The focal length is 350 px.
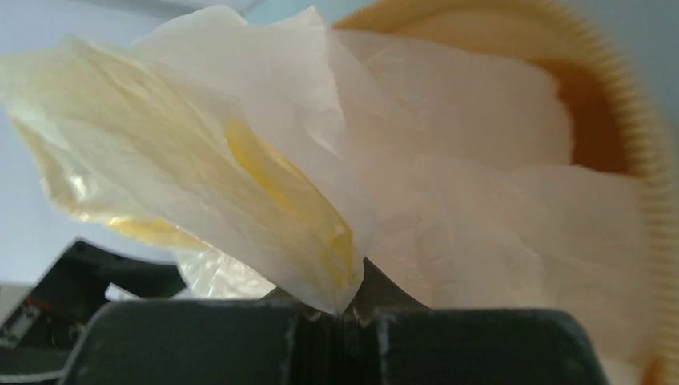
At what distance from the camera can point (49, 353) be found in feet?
0.81

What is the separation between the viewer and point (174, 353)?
0.03m

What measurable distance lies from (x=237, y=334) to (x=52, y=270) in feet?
1.19

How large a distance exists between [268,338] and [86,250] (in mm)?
366

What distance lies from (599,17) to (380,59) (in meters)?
0.29

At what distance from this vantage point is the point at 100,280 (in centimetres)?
31.5

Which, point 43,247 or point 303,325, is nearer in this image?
point 303,325

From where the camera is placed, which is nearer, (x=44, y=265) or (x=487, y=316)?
(x=487, y=316)

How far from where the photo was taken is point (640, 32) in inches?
11.70

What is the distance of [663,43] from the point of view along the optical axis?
0.29 m

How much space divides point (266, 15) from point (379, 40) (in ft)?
2.32

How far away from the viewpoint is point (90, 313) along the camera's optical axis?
302mm

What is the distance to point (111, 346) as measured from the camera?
0.03 m

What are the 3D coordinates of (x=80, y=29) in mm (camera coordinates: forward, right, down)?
(704, -540, -336)

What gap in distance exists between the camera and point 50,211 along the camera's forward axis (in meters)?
0.70

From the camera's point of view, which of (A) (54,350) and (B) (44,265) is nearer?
(A) (54,350)

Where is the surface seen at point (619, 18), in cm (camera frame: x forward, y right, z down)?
(30.7, 24.9, -15.7)
